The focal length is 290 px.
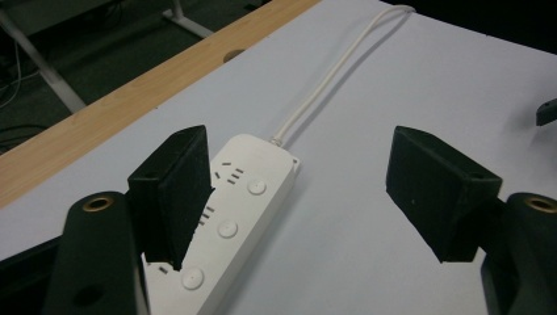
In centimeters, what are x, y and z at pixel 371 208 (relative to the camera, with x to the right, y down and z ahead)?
(8.5, 4.6, 26.2)

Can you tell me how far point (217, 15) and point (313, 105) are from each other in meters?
1.74

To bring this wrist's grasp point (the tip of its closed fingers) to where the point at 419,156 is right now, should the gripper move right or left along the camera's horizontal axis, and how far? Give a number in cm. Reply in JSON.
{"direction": "right", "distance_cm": 4.0}

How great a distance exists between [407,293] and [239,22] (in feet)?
1.54

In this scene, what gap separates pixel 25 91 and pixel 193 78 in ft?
5.22

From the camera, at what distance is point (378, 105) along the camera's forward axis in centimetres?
34.0

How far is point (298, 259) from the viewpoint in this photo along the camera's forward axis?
236 millimetres

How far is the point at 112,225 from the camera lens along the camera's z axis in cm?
6.4

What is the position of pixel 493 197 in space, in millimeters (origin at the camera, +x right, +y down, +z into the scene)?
(55, 10, 73)

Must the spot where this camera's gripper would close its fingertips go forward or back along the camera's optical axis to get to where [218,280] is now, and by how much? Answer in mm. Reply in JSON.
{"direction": "forward", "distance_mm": 91}

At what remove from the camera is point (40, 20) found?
1.28 m

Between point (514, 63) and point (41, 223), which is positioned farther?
point (514, 63)

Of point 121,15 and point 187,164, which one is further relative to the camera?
point 121,15

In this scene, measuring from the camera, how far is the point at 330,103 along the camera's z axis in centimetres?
34.4

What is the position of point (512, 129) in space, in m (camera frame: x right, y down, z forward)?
(0.258, -0.031, 0.311)

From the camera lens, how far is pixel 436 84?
0.36 m

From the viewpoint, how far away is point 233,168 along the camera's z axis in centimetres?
25.2

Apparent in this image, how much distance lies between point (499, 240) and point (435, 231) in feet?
0.06

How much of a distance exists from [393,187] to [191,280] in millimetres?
156

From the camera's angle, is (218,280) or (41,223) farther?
(41,223)

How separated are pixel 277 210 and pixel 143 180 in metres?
0.20

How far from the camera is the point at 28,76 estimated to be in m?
1.52

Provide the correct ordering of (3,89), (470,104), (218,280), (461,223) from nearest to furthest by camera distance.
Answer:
1. (461,223)
2. (218,280)
3. (470,104)
4. (3,89)

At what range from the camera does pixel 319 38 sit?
0.43m

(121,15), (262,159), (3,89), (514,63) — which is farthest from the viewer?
(121,15)

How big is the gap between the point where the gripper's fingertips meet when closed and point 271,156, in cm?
15.2

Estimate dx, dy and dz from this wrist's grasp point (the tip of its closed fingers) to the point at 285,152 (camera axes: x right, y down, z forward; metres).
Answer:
(0.002, 0.000, 0.154)
